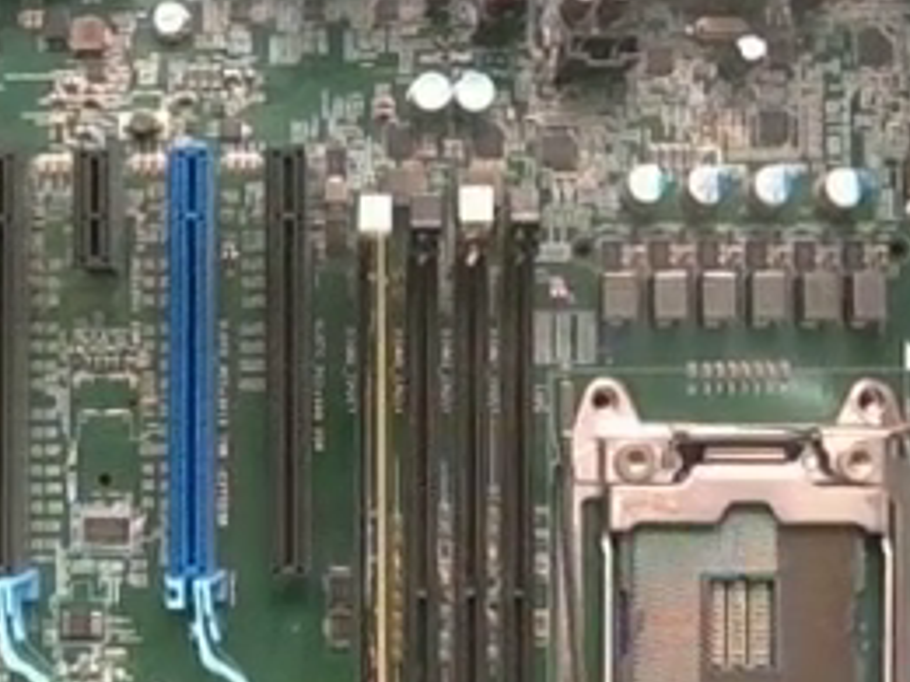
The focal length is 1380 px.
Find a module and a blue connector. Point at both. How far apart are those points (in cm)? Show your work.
Module: at (376, 561), depth ≈ 29.5 cm
Blue connector: at (197, 368), depth ≈ 29.0 cm
Gap across the image ≈ 5.6 cm
Depth gap = 29.5 − 29.0 = 0.5 cm
Total distance = √(gap across the image² + depth gap²) = √(5.6² + 0.5²) = 5.6 cm
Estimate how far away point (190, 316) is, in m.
0.29
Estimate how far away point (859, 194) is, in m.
0.29
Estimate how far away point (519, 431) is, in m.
0.29
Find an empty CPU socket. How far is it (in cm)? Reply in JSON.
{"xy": [736, 613], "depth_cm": 29.2}
